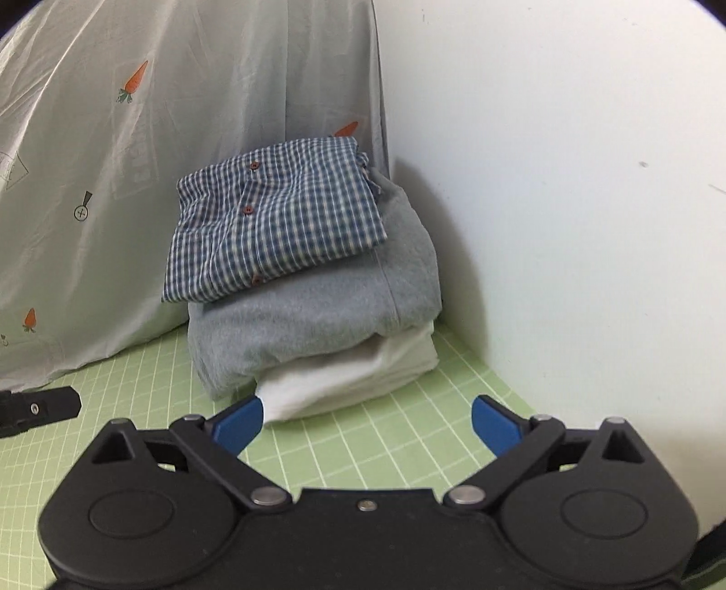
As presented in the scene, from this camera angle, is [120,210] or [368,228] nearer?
[368,228]

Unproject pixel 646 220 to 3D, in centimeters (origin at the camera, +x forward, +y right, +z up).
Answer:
(17.2, 19.5, 6.7)

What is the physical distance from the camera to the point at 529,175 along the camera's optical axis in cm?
26.7

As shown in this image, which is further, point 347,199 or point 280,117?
point 280,117

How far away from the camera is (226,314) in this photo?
1.170 ft

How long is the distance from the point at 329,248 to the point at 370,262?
4.9 cm

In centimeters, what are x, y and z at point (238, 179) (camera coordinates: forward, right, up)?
(42.7, -18.6, 19.3)

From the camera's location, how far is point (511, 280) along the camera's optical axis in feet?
1.108

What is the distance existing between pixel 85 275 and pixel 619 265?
0.765 meters

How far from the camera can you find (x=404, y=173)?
1.588 feet

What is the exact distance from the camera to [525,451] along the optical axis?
0.228 feet

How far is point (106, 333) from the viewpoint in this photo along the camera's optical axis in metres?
0.538

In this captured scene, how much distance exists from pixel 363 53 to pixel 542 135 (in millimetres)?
372

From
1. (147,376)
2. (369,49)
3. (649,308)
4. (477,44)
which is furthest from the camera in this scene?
(147,376)

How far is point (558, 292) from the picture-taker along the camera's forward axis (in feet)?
0.898

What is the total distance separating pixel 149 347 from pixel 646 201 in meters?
0.749

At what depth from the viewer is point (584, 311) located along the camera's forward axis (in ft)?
0.816

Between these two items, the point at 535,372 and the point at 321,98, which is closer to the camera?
the point at 535,372

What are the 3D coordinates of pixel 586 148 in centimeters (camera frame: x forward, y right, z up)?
(20.0, 16.8, 13.0)

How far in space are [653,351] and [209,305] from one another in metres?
0.446

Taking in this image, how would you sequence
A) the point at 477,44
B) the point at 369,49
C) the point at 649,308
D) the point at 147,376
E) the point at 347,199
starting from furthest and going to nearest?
the point at 147,376 → the point at 369,49 → the point at 347,199 → the point at 477,44 → the point at 649,308

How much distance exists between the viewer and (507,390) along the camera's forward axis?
1.264 feet

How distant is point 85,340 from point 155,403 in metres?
0.304
